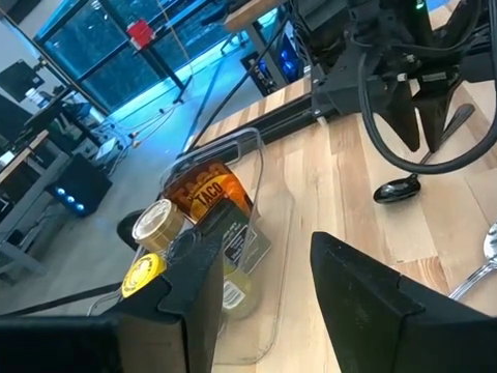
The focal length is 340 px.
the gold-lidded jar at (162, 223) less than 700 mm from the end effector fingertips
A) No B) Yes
B
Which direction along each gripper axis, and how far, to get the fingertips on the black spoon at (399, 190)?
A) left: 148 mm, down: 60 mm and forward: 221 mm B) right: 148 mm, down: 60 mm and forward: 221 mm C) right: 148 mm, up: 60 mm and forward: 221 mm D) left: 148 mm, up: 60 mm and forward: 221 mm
B
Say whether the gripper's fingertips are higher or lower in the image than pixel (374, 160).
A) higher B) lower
B
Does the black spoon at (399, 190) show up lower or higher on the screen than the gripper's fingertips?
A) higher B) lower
A
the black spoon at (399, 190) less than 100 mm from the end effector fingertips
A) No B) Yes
A
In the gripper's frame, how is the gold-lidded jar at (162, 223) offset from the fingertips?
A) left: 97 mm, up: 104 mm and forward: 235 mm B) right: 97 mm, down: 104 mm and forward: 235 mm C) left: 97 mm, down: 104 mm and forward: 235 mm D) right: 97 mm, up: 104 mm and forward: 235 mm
C
